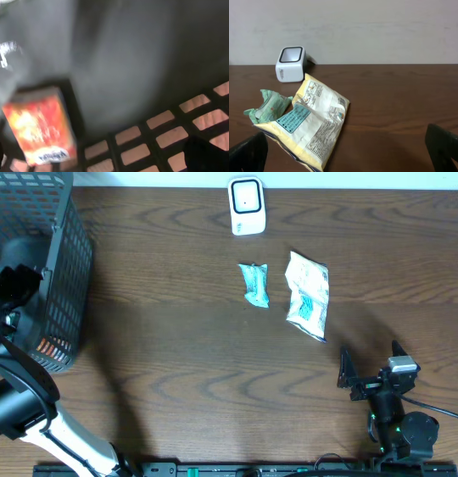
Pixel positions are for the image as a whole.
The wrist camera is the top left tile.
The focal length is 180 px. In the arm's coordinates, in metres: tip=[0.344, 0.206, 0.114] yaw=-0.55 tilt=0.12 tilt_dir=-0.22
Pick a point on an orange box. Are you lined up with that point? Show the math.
Orange box: pixel (40, 127)
Going straight down, the gripper lands at: (80, 77)
Gap right in the picture ≈ -0.039 m
Gap up in the picture ≈ -0.037 m
Picture right, in the arm's axes = (cos(yaw), sin(yaw)) = (cos(-0.55), sin(-0.55)) = (0.853, -0.523)
Picture up, in the arm's axes = (-sin(yaw), cos(yaw)) = (0.523, 0.853)
Move = gap right * picture right + gap up * picture up = -0.039 * (0.853, -0.523) + (-0.037) * (0.523, 0.853) = (-0.053, -0.011) m
Target = tip + move = (0.344, 0.206) + (-0.053, -0.011) = (0.291, 0.195) m
Length of the move = sqrt((-0.053)^2 + (-0.011)^2) = 0.054 m
Lined up (within 0.02 m)? 0.054 >= 0.02, so no
